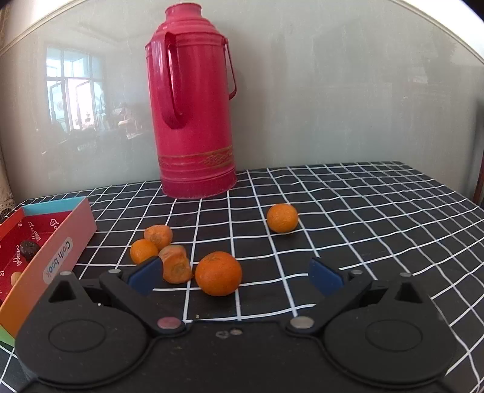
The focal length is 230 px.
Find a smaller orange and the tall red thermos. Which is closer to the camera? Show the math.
Smaller orange: at (282, 218), depth ~ 25.9 cm
Tall red thermos: at (194, 102), depth ~ 31.4 cm
Compare the depths: 25.9 < 31.4
Closer: smaller orange
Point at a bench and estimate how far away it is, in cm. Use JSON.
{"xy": [348, 193], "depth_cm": 35.9}
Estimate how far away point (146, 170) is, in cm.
49.5
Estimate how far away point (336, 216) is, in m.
0.296
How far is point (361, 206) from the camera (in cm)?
31.5
